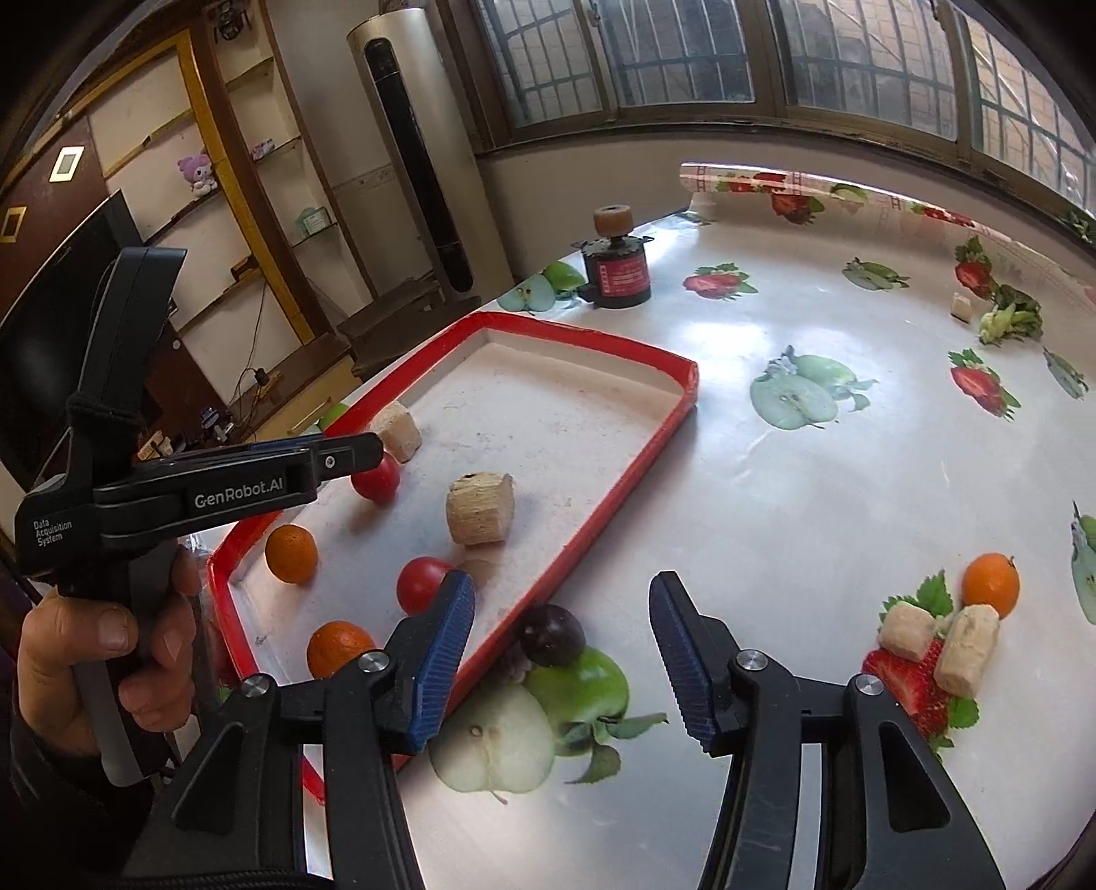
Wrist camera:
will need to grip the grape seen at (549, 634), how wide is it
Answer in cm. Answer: 2.6cm
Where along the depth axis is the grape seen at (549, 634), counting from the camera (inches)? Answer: 6.0in
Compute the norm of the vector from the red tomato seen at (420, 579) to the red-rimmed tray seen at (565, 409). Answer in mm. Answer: 144mm
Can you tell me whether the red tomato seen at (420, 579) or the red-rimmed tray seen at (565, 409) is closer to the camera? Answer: the red tomato
